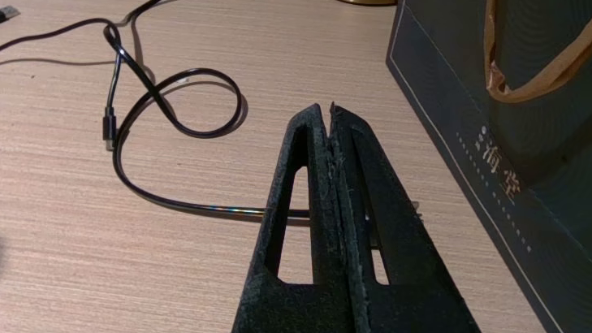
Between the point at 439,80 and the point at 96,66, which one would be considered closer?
the point at 439,80

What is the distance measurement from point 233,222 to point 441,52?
167 mm

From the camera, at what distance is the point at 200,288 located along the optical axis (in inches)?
10.76

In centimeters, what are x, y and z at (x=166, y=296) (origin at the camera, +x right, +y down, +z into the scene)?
(-6.7, 6.6, 26.9)

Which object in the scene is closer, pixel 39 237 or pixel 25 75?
pixel 39 237

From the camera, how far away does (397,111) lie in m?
0.386

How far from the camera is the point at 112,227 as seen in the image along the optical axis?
29.8 cm

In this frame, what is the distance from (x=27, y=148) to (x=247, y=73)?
0.548 ft

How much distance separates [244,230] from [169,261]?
4.6 centimetres

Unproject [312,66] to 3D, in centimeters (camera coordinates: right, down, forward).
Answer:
(1.2, -8.1, 42.1)

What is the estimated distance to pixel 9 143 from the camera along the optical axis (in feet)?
1.124

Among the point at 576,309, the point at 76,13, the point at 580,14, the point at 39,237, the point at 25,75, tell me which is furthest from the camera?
the point at 76,13

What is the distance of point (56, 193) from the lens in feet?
1.029

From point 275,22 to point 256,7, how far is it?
31 mm

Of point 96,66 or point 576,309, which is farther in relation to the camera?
point 96,66

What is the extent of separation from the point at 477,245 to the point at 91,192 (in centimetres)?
23.0

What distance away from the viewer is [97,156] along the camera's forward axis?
338 millimetres

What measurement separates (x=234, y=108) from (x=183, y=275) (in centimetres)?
14.2

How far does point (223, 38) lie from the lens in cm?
44.6

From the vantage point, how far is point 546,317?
0.269 m

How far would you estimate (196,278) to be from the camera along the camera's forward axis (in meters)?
0.278

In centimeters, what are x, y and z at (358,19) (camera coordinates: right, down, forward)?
(5.6, -13.5, 47.8)

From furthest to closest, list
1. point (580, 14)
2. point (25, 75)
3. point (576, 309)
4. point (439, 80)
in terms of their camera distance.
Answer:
point (25, 75)
point (439, 80)
point (576, 309)
point (580, 14)
